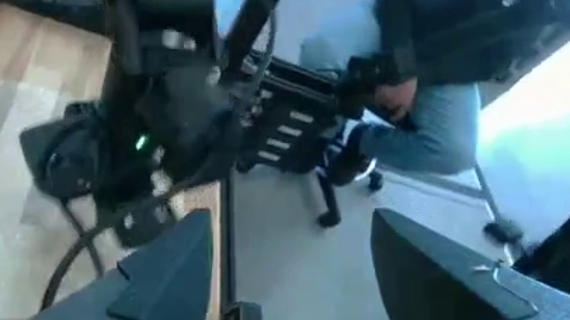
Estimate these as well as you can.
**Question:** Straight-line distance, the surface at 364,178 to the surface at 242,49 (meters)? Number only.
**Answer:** 1.44

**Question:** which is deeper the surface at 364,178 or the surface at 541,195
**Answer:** surface at 541,195

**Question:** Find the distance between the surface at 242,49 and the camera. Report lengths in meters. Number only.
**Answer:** 0.71

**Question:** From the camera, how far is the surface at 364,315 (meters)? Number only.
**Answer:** 1.63

